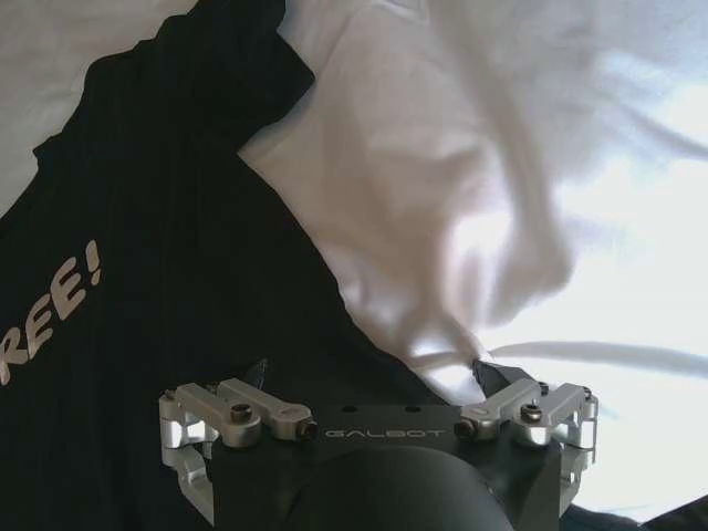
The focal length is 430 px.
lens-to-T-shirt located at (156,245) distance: 0.31 meters.
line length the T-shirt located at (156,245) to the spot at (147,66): 0.21 meters.
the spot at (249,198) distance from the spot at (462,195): 0.14 meters.
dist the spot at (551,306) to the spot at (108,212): 0.35 meters.
